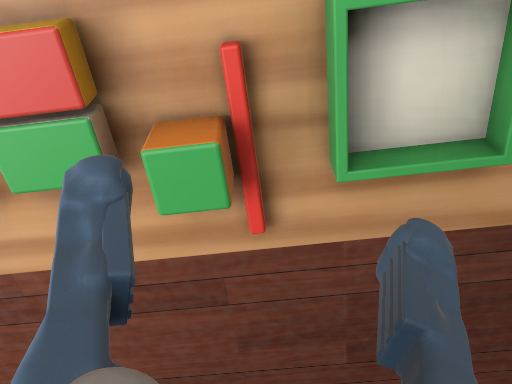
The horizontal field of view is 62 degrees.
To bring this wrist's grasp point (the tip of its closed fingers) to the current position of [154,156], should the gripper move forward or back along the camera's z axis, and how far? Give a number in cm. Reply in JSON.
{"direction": "forward", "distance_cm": 16.1}

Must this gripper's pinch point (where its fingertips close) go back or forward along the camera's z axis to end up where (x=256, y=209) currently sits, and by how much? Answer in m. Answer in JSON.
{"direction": "forward", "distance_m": 0.229}

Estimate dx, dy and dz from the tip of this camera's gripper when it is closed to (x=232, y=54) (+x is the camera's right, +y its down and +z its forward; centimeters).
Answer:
(-1.8, -9.9, 16.1)

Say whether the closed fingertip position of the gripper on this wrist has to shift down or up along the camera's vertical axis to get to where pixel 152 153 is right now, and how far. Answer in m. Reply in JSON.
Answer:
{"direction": "up", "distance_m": 0.033}

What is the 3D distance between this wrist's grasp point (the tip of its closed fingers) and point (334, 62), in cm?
17.6

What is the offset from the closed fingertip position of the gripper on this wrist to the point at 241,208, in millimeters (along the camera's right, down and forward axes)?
(-14, 7, 245)

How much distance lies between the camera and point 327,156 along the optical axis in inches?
13.45

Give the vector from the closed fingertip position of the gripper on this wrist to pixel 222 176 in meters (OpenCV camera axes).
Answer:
(-0.025, -0.018, 0.170)

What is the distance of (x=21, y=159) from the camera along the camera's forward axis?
0.307 m

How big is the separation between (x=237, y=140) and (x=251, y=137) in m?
0.011

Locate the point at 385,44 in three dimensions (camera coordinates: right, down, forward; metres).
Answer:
(0.088, -0.100, 0.289)

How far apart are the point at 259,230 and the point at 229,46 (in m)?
0.154

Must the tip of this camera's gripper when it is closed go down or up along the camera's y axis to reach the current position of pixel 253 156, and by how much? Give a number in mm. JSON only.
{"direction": "up", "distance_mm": 35}

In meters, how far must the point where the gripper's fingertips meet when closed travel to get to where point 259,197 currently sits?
0.223

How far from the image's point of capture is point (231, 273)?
1.422 m

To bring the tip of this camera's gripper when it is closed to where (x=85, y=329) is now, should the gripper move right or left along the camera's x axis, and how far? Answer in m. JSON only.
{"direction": "left", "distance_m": 0.031}

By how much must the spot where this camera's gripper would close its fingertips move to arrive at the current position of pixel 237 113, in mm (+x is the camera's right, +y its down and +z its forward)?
(-15, -64, 184)

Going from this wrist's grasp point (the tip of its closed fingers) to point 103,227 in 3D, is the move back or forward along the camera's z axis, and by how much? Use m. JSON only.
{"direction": "back", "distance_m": 0.031}

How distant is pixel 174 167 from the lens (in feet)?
0.947
